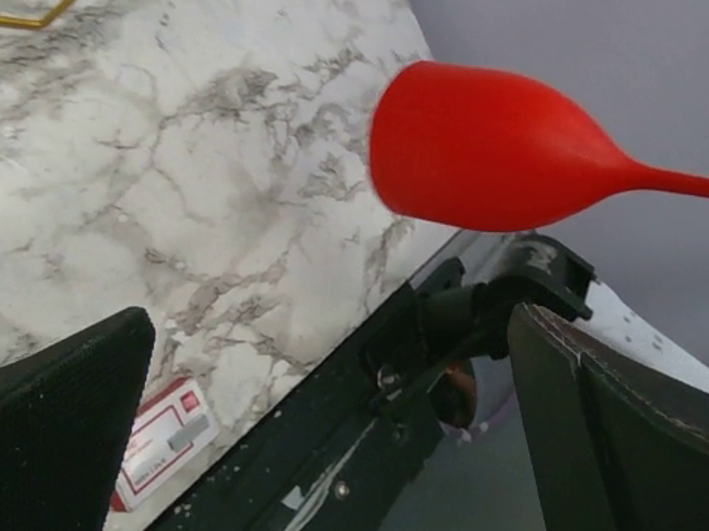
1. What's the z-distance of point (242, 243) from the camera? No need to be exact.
roughly 44 cm
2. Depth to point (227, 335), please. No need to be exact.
roughly 41 cm
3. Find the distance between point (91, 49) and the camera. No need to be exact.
roughly 38 cm
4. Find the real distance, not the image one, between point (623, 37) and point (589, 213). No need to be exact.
roughly 21 cm
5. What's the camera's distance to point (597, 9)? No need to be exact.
roughly 68 cm
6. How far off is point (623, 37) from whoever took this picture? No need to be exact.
roughly 67 cm
